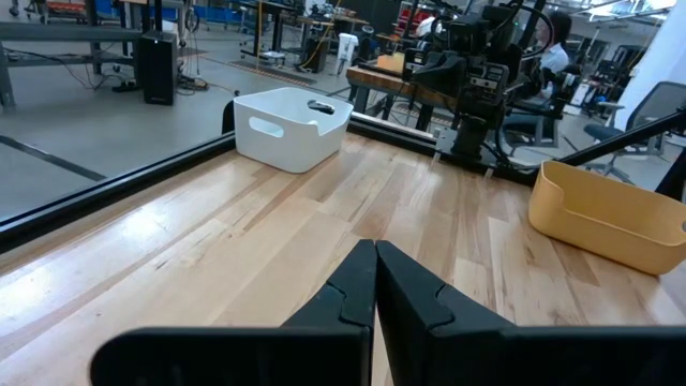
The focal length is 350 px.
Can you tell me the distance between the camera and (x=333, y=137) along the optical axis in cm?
59.1

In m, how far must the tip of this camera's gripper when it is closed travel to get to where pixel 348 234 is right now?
0.304

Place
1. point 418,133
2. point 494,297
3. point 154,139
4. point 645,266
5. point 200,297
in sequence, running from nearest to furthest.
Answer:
point 200,297 < point 494,297 < point 645,266 < point 418,133 < point 154,139

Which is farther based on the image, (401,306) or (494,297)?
(494,297)

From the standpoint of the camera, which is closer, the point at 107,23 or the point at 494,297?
the point at 494,297

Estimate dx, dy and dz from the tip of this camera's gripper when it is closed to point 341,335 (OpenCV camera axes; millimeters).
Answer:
(-10, -5, -75)

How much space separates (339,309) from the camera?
0.063m

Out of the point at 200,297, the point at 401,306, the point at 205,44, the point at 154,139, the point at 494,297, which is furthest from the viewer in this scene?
the point at 205,44

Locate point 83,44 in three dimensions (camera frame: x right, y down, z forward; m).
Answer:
(-2.585, -1.494, 3.390)

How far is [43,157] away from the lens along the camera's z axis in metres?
2.029

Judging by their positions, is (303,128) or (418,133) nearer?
(303,128)

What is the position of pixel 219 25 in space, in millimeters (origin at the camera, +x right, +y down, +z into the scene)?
(-2114, -2866, 5793)

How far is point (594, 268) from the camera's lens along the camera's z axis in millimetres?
454

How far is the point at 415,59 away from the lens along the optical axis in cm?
59.5

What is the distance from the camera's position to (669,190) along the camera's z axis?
24.44 inches

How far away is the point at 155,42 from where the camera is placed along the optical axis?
306.6 cm

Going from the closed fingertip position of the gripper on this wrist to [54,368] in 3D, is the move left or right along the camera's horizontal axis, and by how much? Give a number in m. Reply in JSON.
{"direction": "left", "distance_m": 0.191}

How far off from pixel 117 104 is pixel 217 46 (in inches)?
116.24

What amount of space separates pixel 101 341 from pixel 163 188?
220mm

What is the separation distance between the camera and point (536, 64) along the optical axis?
746mm

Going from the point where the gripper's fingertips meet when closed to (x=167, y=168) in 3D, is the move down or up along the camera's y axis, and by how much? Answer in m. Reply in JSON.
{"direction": "up", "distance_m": 0.053}

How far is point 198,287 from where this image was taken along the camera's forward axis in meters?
0.293

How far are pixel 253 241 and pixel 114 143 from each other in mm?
2530

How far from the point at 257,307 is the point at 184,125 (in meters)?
2.971

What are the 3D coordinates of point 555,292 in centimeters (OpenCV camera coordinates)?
(23.9, 10.9, 39.0)

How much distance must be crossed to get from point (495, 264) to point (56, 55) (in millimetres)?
4111

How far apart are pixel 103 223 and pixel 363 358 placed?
0.387m
